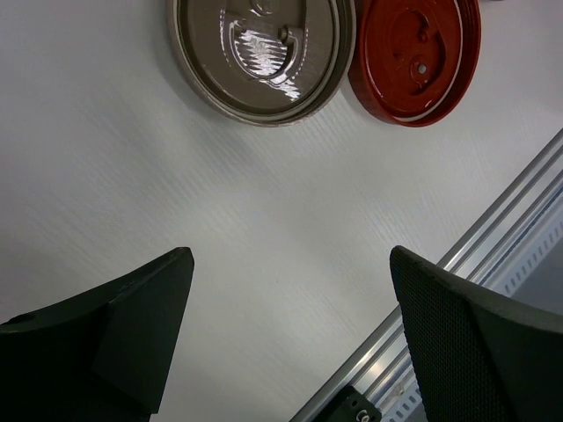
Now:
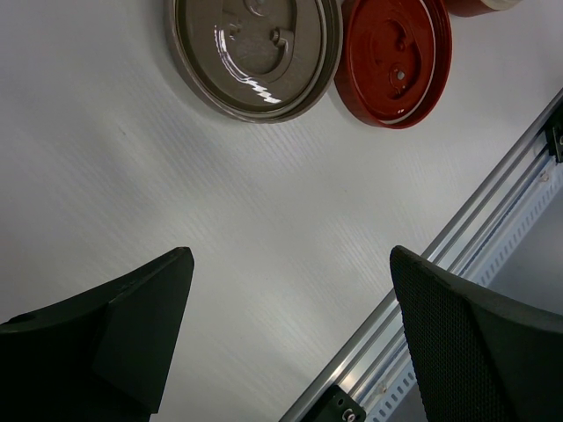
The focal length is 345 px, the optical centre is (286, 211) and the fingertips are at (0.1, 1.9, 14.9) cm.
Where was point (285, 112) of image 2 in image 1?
[295, 113]
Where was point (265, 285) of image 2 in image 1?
[276, 286]
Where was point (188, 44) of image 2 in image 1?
[191, 48]
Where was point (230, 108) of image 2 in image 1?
[238, 112]
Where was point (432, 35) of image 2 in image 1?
[459, 23]
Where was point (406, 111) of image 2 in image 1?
[429, 106]
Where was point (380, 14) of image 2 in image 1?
[398, 4]
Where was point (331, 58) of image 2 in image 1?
[344, 54]
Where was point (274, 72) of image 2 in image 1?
[283, 72]
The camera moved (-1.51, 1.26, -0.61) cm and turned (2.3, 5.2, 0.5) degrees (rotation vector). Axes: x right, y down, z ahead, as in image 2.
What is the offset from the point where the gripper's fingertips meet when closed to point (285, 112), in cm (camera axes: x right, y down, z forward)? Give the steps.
Match in image 1: (295, 113)
Lens distortion: small
With the camera's turn undone = (295, 113) rotated by (-2.3, -5.2, -0.5) degrees = (263, 128)
Shift in x = 263 - 285 = -22 px
Pixels from centre = 263 - 286 = -23 px
Depth = (focal length * move right - pixels from centre * move ahead) / shift = (345 * (-1.51) - (-23) * (-0.61)) / (-22) = (-520.95 - 14.03) / (-22) = -534.98 / (-22) = 24.3 cm
Right of the camera = (x - centre x) * depth / focal length = (285 - 286) * 24.3 / 345 = -0.1 cm
Down from the camera = (y - centre y) * depth / focal length = (112 - 211) * 24.3 / 345 = -7.0 cm
Offset = (right, down, depth) - fingertips = (-0.1, -7.0, 24.3) - (0.1, 1.9, 14.9) = (-0.2, -8.9, 9.4) cm
Between the fingers? no
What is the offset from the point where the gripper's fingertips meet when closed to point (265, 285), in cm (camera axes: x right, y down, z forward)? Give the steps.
Match in image 1: (276, 286)
Lens distortion: small
With the camera's turn undone = (276, 286) rotated by (-2.3, -5.2, -0.5) degrees = (245, 301)
Shift in x = 245 - 265 = -20 px
Pixels from centre = 245 - 286 = -41 px
Depth = (focal length * move right - pixels from centre * move ahead) / shift = (345 * (-1.51) - (-41) * (-0.61)) / (-20) = (-520.95 - 25.01) / (-20) = -545.96 / (-20) = 27.3 cm
Right of the camera = (x - centre x) * depth / focal length = (265 - 286) * 27.3 / 345 = -1.7 cm
Down from the camera = (y - centre y) * depth / focal length = (285 - 211) * 27.3 / 345 = 5.9 cm
Offset = (right, down, depth) - fingertips = (-1.7, 5.9, 27.3) - (0.1, 1.9, 14.9) = (-1.8, 4.0, 12.4) cm
Between the fingers? no
